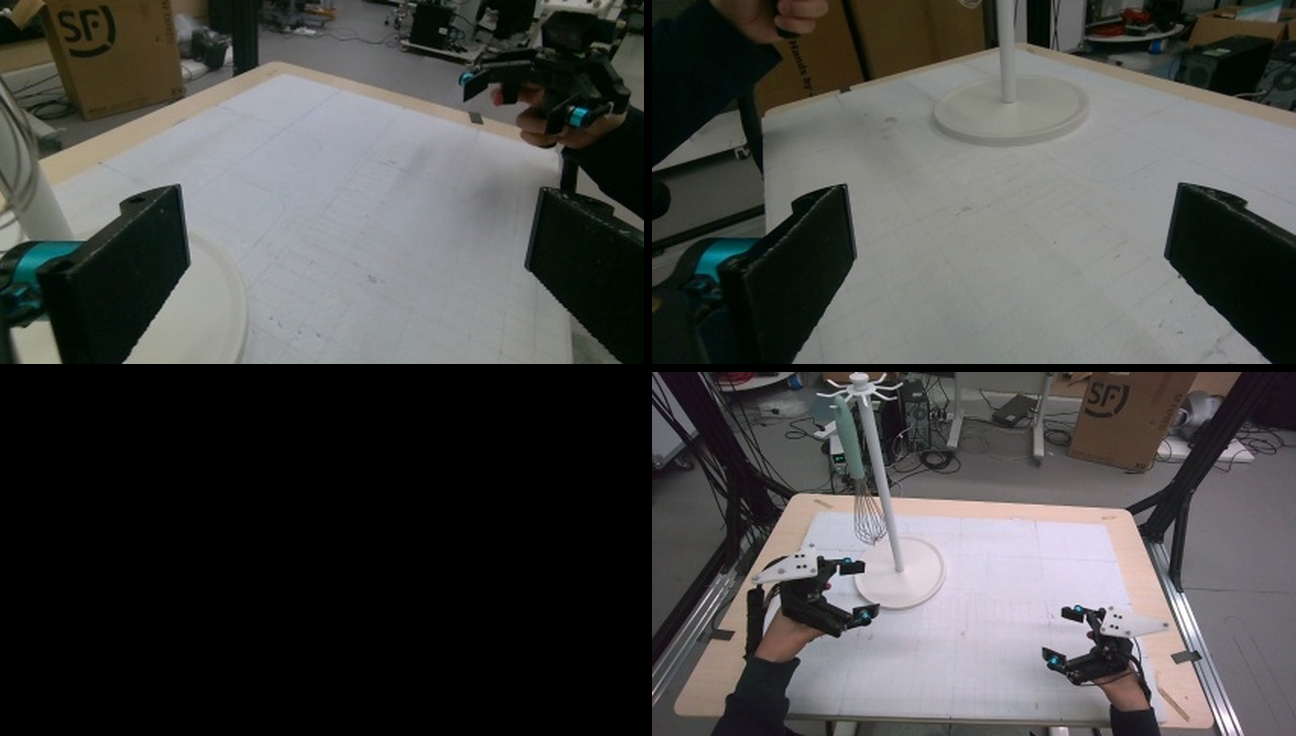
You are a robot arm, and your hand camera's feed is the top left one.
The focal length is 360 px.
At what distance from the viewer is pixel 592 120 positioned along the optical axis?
305mm

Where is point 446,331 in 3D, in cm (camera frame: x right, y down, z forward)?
(9.9, 12.0, 28.3)

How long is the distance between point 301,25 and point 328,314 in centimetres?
393.2

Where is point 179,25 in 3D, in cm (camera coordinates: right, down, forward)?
(-101.0, -110.9, 249.9)

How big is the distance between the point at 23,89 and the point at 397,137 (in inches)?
93.48

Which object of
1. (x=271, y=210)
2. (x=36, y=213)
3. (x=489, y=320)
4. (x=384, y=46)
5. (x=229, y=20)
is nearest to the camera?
(x=36, y=213)

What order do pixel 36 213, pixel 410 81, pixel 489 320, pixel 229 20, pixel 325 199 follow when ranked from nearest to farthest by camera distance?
pixel 36 213 → pixel 489 320 → pixel 325 199 → pixel 410 81 → pixel 229 20

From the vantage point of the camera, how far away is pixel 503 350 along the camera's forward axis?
276 millimetres

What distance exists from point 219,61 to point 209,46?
12.3 cm

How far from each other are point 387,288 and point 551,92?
270 millimetres

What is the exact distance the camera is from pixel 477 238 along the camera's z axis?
37.7 centimetres

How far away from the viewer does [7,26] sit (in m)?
2.100

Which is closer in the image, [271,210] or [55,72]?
[271,210]

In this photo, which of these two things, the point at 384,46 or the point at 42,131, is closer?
the point at 42,131

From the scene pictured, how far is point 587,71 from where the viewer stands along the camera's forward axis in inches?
13.59

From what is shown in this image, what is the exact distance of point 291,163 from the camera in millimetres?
456

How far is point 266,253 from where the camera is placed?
33.1 cm

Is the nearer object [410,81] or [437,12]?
[410,81]

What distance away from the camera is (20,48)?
2191mm

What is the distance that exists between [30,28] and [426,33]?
9.962 feet

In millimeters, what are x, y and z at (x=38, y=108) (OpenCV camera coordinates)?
(-1477, -380, 1833)

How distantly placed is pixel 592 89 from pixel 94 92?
2016 mm

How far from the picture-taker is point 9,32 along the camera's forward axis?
2.115m
